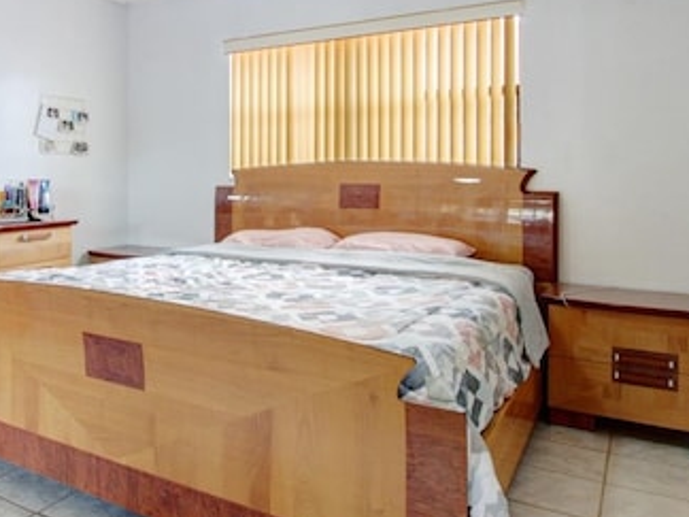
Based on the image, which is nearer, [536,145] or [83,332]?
[83,332]

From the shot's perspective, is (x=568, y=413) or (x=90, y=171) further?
(x=90, y=171)

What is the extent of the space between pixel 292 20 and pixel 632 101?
6.72 ft

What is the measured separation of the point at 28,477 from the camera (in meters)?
2.34

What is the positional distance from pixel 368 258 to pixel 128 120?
256cm

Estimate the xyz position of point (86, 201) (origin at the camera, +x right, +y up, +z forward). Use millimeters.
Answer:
(-1910, 417, 4356)

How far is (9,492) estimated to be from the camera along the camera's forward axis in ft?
7.27

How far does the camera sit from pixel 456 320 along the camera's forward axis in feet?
6.95

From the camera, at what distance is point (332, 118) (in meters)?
4.06

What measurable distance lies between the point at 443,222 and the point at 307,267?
0.96 metres

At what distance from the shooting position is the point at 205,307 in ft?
6.30

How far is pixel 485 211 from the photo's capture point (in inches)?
142

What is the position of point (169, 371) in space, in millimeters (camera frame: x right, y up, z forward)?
(-526, -331, 1843)

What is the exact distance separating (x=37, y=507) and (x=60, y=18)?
3.26m

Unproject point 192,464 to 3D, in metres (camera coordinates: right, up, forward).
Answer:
(-0.45, -0.59, 1.85)

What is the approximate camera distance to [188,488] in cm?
186

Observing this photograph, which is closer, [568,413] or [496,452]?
[496,452]

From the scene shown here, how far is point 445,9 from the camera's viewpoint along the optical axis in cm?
367

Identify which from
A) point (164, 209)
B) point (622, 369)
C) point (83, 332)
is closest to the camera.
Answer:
point (83, 332)

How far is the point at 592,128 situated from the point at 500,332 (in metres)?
1.64

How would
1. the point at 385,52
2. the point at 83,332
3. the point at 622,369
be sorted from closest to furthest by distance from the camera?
the point at 83,332 → the point at 622,369 → the point at 385,52

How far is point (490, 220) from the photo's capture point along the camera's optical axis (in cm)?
361

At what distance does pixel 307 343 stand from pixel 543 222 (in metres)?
2.22
